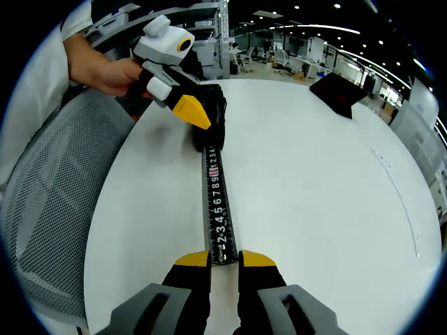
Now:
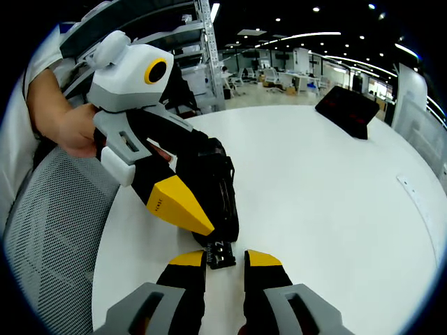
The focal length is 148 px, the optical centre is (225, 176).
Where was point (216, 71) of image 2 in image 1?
[225, 46]
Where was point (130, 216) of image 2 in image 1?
[143, 143]
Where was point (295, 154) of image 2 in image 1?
[278, 113]
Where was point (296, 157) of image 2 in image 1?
[279, 115]
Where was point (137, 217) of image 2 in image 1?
[149, 143]
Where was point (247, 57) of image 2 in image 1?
[260, 37]
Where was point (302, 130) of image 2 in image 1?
[290, 100]
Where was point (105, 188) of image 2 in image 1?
[121, 127]
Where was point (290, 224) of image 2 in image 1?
[264, 150]
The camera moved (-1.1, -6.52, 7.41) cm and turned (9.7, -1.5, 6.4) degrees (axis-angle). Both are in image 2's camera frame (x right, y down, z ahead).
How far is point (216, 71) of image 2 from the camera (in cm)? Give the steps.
Same point in image 1: (225, 46)
Lens distortion: too large to triangulate
Depth by eye: about 78.4 cm
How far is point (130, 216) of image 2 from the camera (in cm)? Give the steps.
Same point in image 1: (143, 143)
Lens distortion: too large to triangulate
Depth by eye: about 19.0 cm
